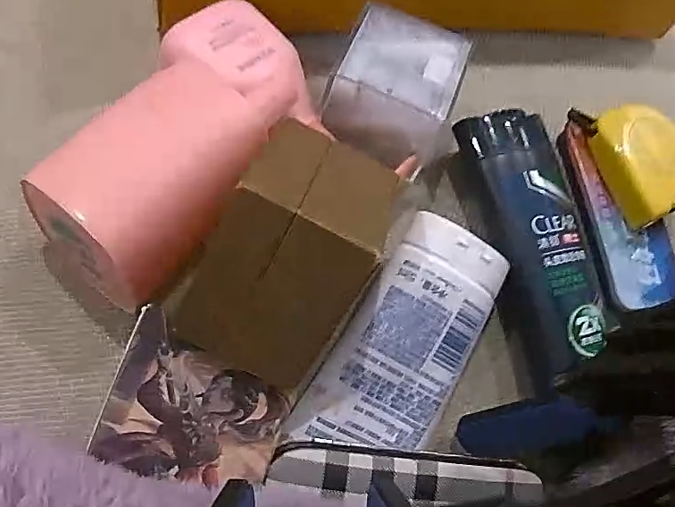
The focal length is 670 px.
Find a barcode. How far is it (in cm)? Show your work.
Pixel: (466, 325)
Edges: (444, 367), (476, 306)
Span in the image = √((476 - 444)² + (367 - 306)²) = 69 px
Real span ≈ 2.4 cm
Depth = focal length × real span / span in the image = 670 × 2.4 / 69 = 23.3 cm
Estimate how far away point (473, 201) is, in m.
0.268
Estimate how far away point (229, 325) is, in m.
0.195
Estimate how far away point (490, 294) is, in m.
0.232
